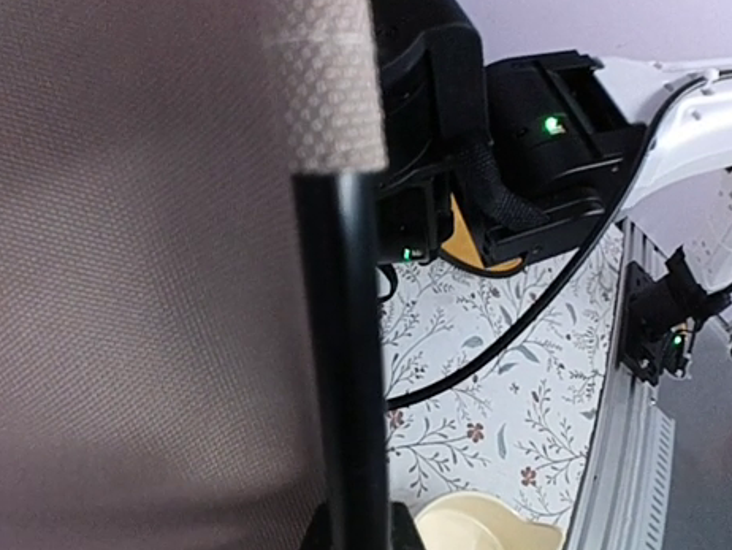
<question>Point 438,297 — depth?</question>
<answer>46.6 centimetres</answer>
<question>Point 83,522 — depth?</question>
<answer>10.9 centimetres</answer>
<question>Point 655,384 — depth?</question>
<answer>56.7 centimetres</answer>
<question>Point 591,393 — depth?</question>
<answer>50.5 centimetres</answer>
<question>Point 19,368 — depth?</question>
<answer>9.0 centimetres</answer>
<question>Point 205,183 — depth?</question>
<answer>8.4 centimetres</answer>
